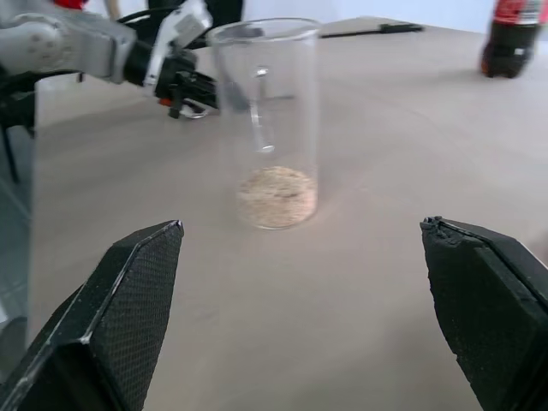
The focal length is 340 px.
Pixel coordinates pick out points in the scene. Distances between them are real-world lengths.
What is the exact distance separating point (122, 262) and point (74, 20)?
0.361 m

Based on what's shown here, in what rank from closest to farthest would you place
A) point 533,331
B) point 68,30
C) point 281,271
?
point 533,331, point 281,271, point 68,30

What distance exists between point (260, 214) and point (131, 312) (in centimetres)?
15.7

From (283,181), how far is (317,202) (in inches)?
1.16

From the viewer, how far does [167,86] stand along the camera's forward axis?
0.357 metres

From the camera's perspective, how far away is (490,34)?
1.305 ft

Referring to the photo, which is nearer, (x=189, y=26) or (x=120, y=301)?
(x=120, y=301)

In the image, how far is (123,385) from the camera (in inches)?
2.45

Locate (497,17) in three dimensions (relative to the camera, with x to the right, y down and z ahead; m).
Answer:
(0.260, -0.214, 0.383)

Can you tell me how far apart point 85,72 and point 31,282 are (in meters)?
0.244

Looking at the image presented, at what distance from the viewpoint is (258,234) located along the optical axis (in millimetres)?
215

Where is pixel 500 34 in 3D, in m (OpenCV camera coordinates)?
(0.266, -0.197, 0.387)

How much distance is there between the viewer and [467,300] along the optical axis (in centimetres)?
7.4

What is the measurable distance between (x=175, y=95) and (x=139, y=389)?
33.9 cm

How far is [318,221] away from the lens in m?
0.220

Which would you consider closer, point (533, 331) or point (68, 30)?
point (533, 331)

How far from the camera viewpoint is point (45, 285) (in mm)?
199

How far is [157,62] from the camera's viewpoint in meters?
0.349

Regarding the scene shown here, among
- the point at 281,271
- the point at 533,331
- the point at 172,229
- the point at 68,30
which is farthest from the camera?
the point at 68,30

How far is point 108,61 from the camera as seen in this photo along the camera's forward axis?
1.153 feet

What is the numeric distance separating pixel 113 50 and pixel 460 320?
387 mm

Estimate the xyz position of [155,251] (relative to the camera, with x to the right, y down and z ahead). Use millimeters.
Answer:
(-27, 11, 80)

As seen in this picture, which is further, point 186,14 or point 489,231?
point 186,14
